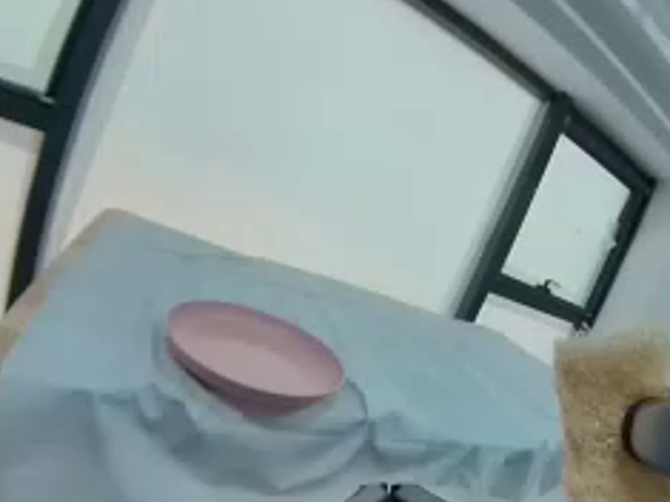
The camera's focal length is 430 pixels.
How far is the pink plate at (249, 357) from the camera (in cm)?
56.8
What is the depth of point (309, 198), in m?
1.477
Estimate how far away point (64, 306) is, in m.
0.449
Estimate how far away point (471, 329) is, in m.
1.413
